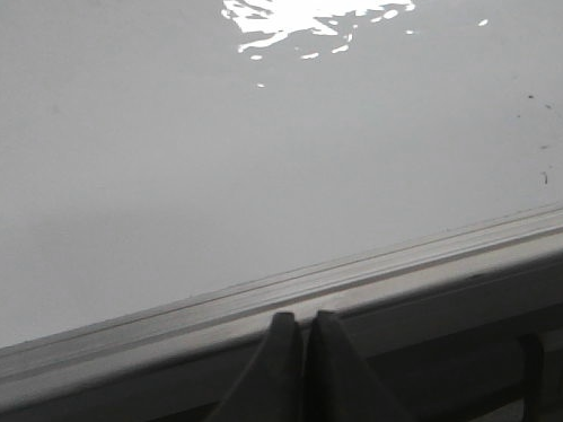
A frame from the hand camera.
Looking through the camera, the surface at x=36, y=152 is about 195 mm away.
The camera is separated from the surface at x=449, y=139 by 201 mm.
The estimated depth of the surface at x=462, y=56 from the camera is 205 mm.
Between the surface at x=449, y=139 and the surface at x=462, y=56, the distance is 32 mm.
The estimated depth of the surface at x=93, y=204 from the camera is 194 mm.
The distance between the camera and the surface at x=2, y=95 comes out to 197 mm.
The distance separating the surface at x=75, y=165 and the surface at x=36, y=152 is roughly 13 mm.
